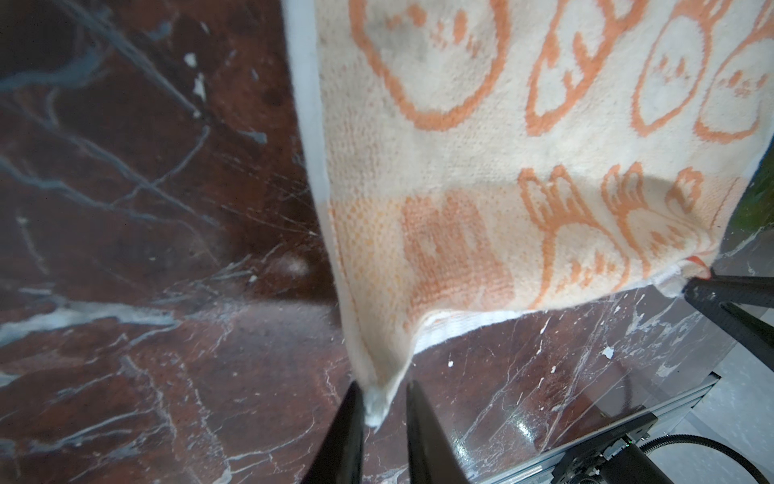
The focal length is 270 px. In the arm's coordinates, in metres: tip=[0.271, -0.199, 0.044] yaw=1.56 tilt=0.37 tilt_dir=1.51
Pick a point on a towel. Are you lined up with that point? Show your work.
Towel: at (536, 145)
Where the gripper would land: (383, 398)
Offset right in the image ≈ 0.072 m
Offset up in the image ≈ 0.071 m
Image right, in the arm's axes = (cos(yaw), sin(yaw)) = (cos(1.56), sin(1.56)) = (0.011, 1.000)
Image up, in the arm's axes = (-sin(yaw), cos(yaw)) = (-1.000, 0.011)
Move = offset right * image right + offset up * image up = 0.072 * (0.011, 1.000) + 0.071 * (-1.000, 0.011) = (-0.070, 0.073) m
New position = tip + move = (0.271, -0.199) + (-0.070, 0.073) = (0.201, -0.126) m
Length of the move = sqrt((-0.070)^2 + 0.073^2) = 0.101 m
Lined up (within 0.02 m)? 0.101 >= 0.02, so no
